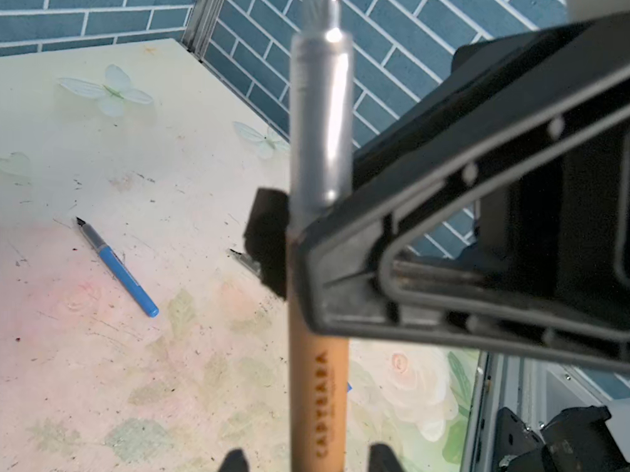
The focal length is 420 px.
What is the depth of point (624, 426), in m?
0.39
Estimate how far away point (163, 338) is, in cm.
39.3
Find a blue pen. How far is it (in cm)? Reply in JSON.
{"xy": [99, 244], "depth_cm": 41.4}
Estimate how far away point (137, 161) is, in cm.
51.5
